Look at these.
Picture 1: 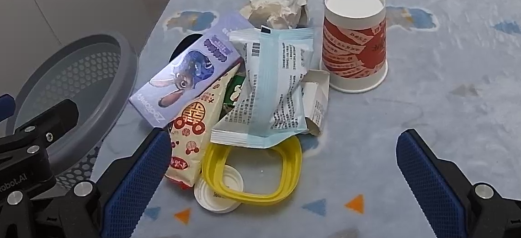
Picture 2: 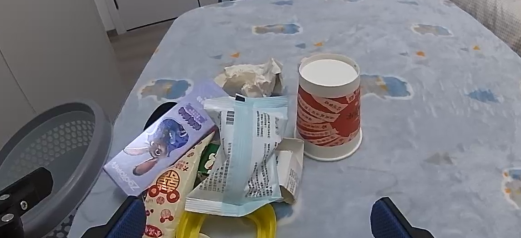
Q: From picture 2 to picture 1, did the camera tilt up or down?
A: Down
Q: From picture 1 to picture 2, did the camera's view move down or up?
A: Up
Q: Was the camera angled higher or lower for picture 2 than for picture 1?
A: Higher
